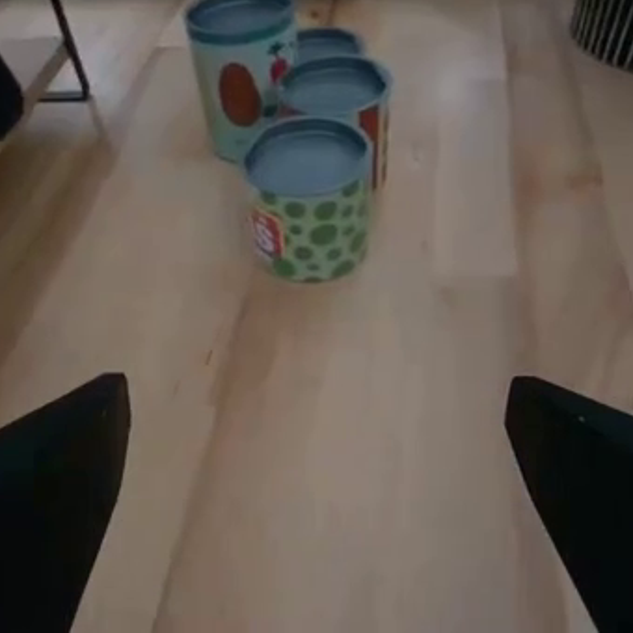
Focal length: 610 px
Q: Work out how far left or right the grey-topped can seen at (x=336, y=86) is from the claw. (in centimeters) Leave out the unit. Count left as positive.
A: -2.3
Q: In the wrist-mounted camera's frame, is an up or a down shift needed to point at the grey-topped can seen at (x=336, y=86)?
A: up
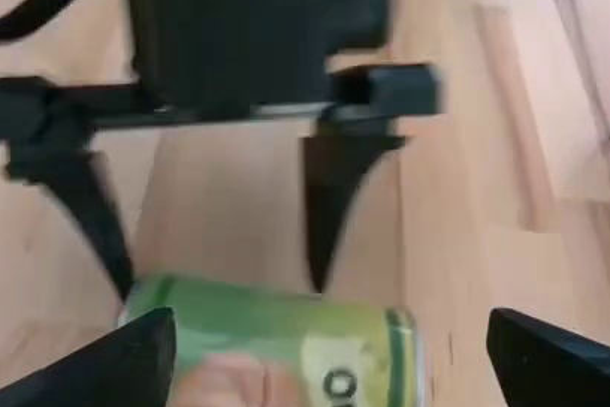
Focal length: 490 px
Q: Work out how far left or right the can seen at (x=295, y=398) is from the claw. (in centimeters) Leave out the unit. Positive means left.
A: +1.0
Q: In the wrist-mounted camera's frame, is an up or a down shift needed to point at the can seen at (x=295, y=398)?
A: down
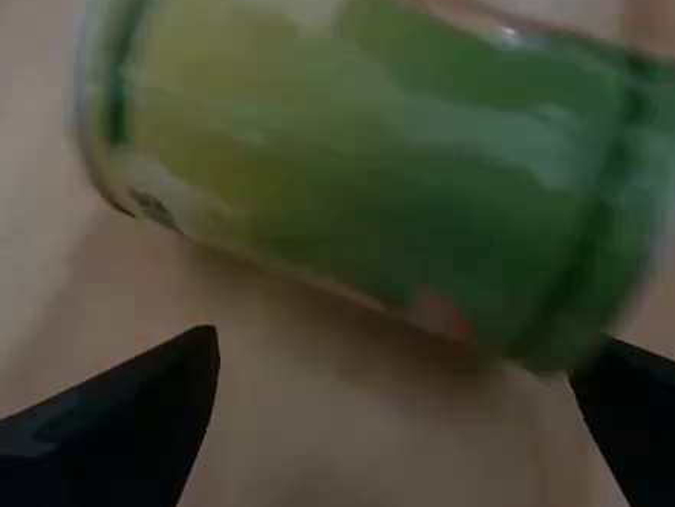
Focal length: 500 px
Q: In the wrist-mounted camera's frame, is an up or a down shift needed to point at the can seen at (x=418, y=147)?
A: up
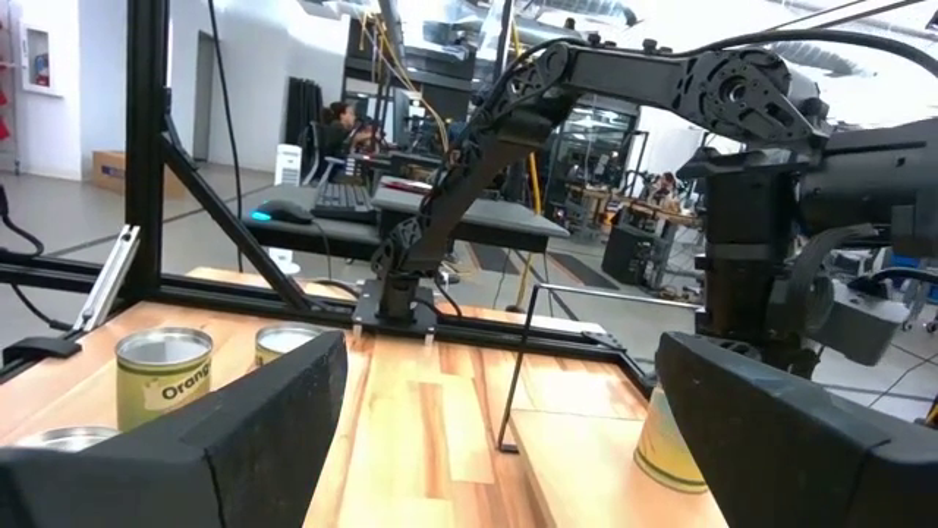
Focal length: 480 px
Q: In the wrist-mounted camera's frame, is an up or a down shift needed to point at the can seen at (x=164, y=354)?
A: down
